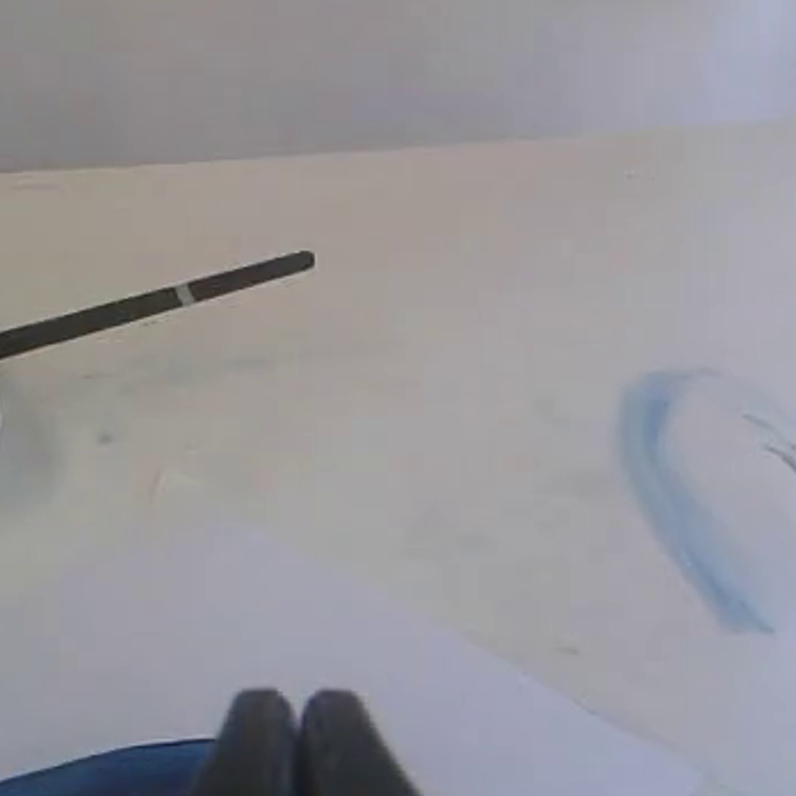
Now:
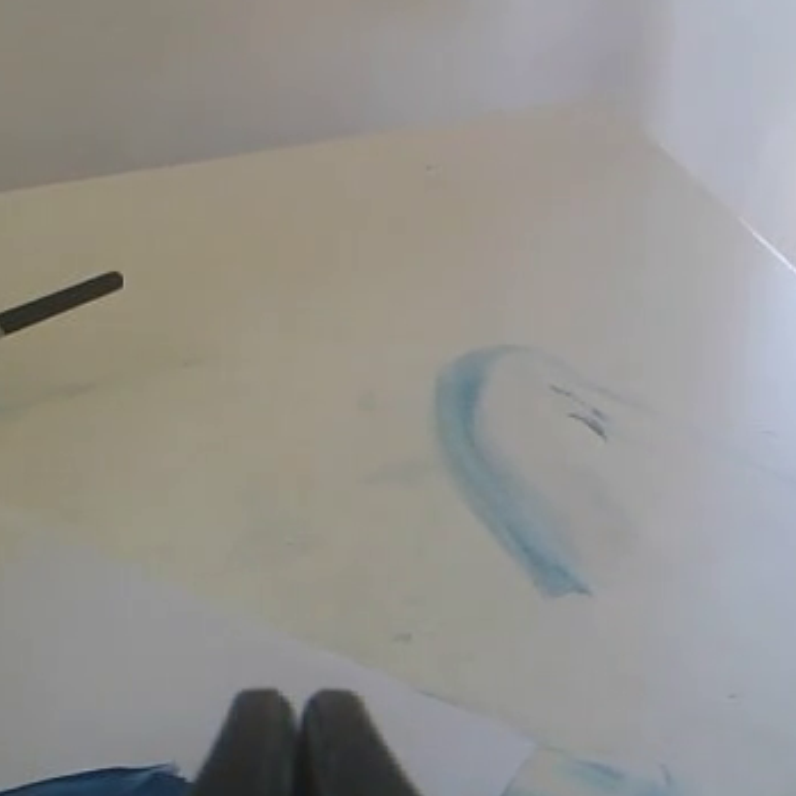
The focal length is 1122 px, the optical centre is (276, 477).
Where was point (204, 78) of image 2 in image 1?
[407, 67]
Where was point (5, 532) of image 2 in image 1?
[177, 494]
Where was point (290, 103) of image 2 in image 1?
[491, 99]
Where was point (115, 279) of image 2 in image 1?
[306, 258]
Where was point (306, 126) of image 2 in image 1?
[504, 124]
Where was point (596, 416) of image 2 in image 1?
[794, 451]
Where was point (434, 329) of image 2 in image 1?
[624, 343]
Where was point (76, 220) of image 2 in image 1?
[266, 196]
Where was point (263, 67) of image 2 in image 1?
[468, 60]
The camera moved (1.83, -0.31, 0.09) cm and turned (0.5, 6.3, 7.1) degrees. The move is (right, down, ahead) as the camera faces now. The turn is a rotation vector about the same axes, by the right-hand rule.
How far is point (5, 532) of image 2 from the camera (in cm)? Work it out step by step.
Match in image 1: (177, 494)
Lens distortion: small
With the camera's turn undone = (177, 494) rotated by (-0.5, -6.3, -7.1) degrees = (55, 524)
Shift in x = 55 - 5 = 50 px
Pixels from centre = 55 - 276 = -221 px
Depth = (focal length · move right - pixels from centre · move ahead) / shift = (1122 · 1.83 - (-221) · 0.09) / 50 = (2053.26 - (-19.89)) / 50 = 2073.15 / 50 = 41.5 cm
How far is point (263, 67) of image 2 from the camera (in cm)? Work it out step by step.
Match in image 1: (468, 60)
Lens distortion: small
With the camera's turn undone = (468, 60) rotated by (-0.5, -6.3, -7.1) degrees = (291, 63)
Shift in x = 291 - 263 = 28 px
Pixels from centre = 291 - 276 = 15 px
Depth = (focal length · move right - pixels from centre · move ahead) / shift = (1122 · 1.83 - 15 · 0.09) / 28 = (2053.26 - 1.35) / 28 = 2051.91 / 28 = 73.3 cm
